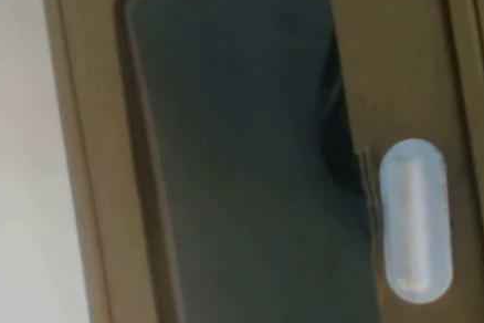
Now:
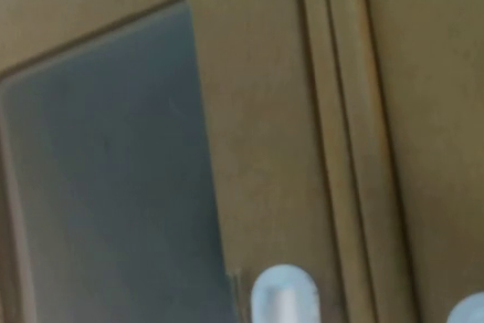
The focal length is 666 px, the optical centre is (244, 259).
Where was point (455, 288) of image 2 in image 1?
out of view
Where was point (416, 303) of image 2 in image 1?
out of view
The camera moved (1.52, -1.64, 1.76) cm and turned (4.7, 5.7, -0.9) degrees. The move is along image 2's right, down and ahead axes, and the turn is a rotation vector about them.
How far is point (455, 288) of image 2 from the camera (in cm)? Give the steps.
Match in image 1: out of view, so can't triangulate
Depth: about 13.0 cm
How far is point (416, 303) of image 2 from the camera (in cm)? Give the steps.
Match in image 1: out of view, so can't triangulate
Depth: about 13.5 cm
